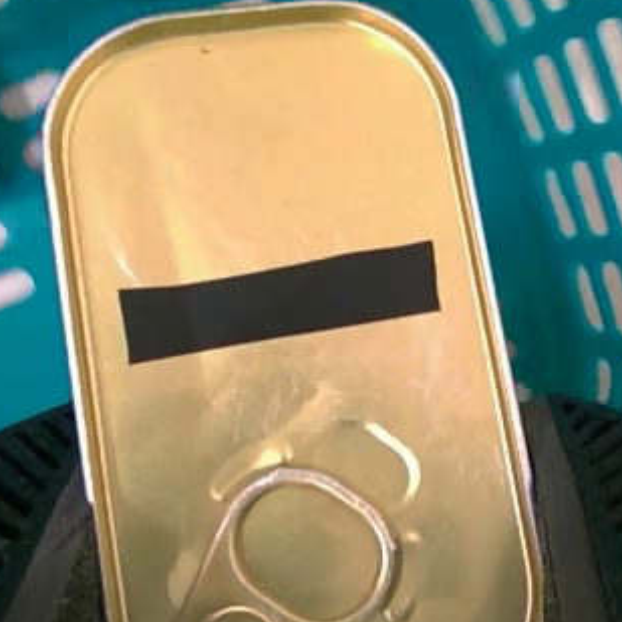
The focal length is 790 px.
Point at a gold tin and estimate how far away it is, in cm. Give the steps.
Position in the image: (292, 379)
Opposite edges: (76, 421), (504, 354)
Size in the image = sqrt((504 - 76)^2 + (421 - 354)^2) = 433 px
Physical size: about 5.8 cm
Depth = focal length * physical size / size in the image = 790 * 5.8 / 433 = 10.6 cm
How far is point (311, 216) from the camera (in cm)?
10.9
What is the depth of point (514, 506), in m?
0.107
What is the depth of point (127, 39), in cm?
10.7
